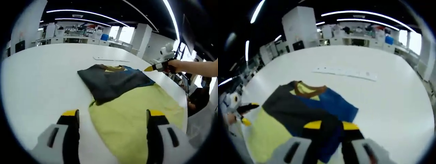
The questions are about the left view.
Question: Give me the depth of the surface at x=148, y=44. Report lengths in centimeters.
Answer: I'd estimate 416.2 cm.

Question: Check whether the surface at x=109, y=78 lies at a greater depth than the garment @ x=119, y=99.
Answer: Yes

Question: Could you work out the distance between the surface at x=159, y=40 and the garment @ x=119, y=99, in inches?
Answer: About 211.2 in.

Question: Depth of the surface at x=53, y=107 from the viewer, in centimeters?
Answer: Its depth is about 10.9 cm.

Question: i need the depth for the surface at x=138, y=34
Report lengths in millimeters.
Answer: Approximately 3493 mm.

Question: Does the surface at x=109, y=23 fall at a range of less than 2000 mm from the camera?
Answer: No

